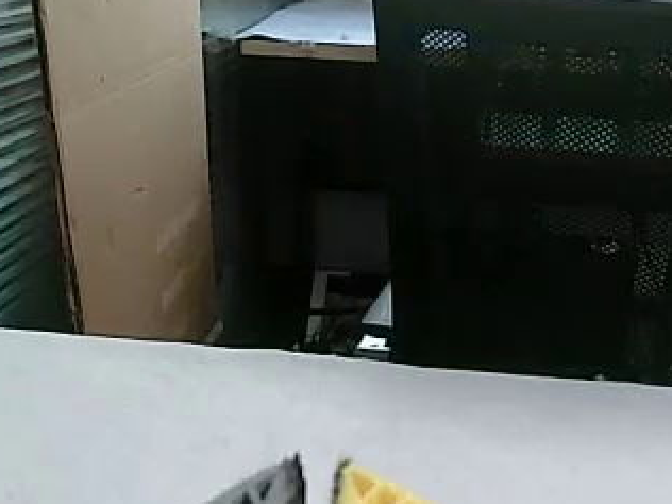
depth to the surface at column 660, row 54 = 633 mm.
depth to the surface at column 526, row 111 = 670 mm.
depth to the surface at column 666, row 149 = 666 mm.
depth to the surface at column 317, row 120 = 1661 mm.
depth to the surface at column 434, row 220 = 718 mm.
